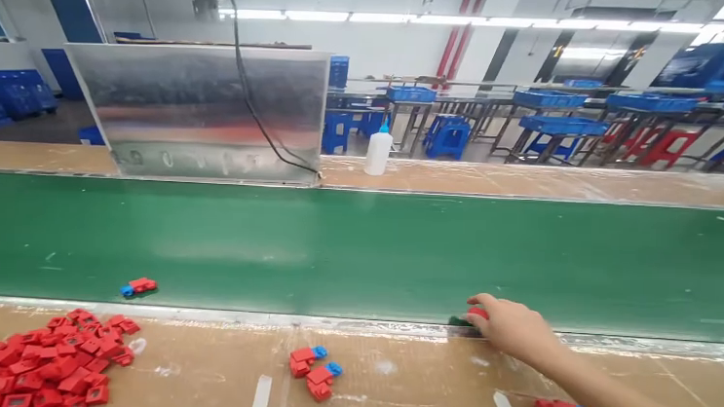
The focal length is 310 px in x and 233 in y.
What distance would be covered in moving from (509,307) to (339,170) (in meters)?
0.814

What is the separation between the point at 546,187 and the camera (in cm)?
117.5

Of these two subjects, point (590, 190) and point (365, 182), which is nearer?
point (365, 182)

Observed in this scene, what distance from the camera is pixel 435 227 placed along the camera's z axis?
87.8cm

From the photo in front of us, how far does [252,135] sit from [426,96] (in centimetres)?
278.1

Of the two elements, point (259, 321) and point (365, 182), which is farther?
point (365, 182)

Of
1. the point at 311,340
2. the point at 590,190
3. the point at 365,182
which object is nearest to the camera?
the point at 311,340

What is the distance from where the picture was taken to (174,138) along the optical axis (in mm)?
837

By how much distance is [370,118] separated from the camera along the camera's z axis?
4947 millimetres

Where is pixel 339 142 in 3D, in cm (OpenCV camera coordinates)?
(-29.1, -88.8, 391.1)

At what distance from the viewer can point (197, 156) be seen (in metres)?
0.881

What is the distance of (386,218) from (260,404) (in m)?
0.682

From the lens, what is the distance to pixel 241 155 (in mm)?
892

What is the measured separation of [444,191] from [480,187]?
13.2 centimetres

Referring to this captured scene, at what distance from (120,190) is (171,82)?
39.4 cm

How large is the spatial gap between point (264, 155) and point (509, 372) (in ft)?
2.703

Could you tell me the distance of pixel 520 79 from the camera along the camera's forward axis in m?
10.335

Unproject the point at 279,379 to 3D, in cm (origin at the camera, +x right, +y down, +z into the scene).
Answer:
(-9.0, 27.0, 30.4)

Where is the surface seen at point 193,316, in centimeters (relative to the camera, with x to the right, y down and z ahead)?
(-24.0, 21.0, 37.8)

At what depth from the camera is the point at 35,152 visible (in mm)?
980

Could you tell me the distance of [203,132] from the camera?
32.91 inches

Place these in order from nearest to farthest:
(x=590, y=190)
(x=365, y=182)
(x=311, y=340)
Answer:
(x=311, y=340) < (x=365, y=182) < (x=590, y=190)
